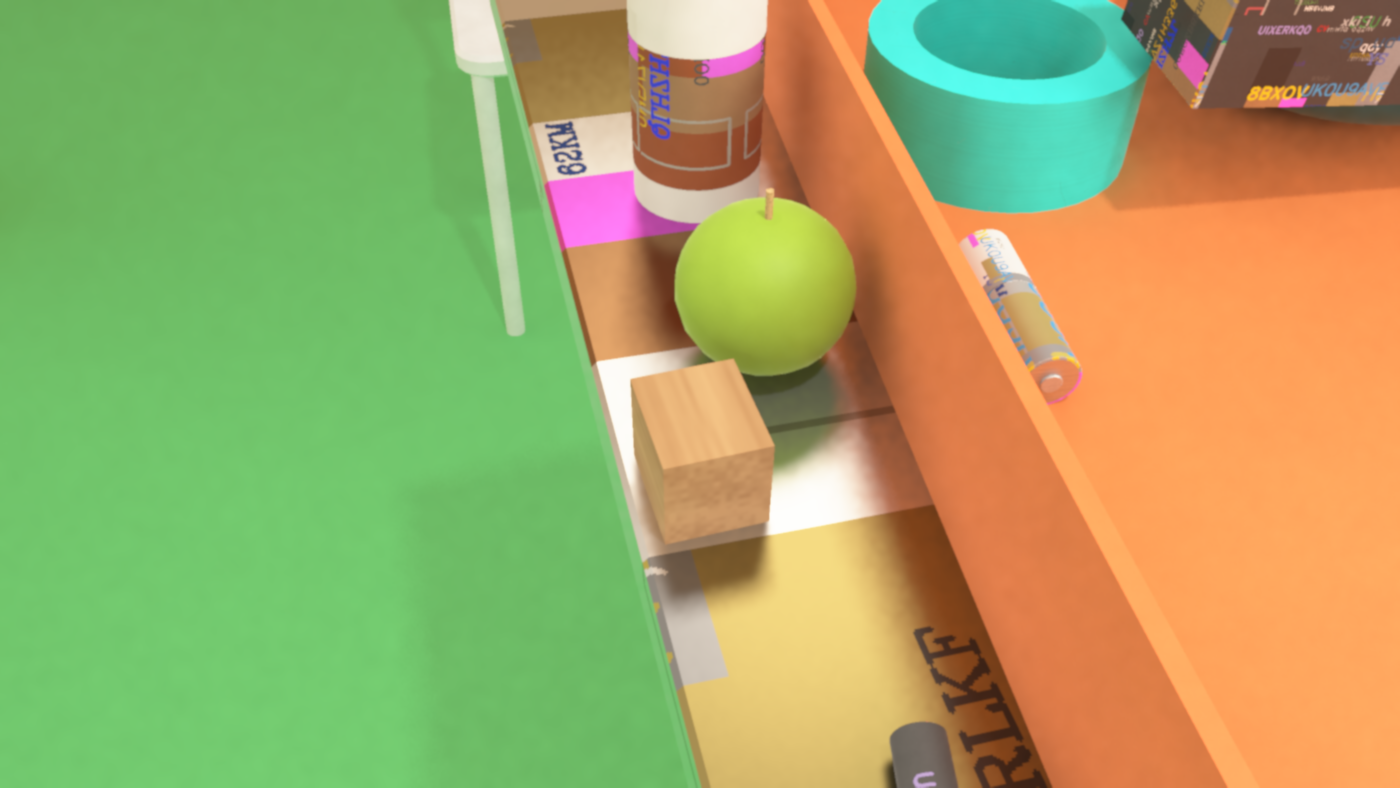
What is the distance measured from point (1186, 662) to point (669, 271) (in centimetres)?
25.7

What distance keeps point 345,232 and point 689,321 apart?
174.3cm

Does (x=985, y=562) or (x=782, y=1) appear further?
(x=782, y=1)

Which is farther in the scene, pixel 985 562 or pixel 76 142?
pixel 76 142

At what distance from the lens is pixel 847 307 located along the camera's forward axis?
1.249 ft

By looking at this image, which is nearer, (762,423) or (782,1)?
(762,423)

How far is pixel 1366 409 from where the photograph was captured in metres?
0.388

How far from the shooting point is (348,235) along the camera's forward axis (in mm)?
1997

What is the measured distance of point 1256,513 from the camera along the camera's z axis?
35.5cm

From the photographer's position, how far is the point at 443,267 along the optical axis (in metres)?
1.934

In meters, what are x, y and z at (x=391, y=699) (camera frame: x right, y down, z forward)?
(-0.349, 0.345, 1.347)

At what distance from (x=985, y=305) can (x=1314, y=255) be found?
0.689ft

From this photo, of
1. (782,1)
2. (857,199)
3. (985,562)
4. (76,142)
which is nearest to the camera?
(985,562)

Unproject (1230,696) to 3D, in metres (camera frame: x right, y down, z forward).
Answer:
(0.138, 0.078, 0.309)

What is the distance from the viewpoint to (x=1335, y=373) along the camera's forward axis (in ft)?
1.313

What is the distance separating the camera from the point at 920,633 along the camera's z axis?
0.326m

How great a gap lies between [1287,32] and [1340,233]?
0.319 feet

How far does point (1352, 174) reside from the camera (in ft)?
1.605

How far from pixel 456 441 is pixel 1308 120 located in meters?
1.290

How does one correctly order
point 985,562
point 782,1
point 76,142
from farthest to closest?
point 76,142 > point 782,1 > point 985,562

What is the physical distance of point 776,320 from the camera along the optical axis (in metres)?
0.367

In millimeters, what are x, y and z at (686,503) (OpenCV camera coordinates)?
(-4, 31, 339)

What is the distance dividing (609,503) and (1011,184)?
1.152 meters
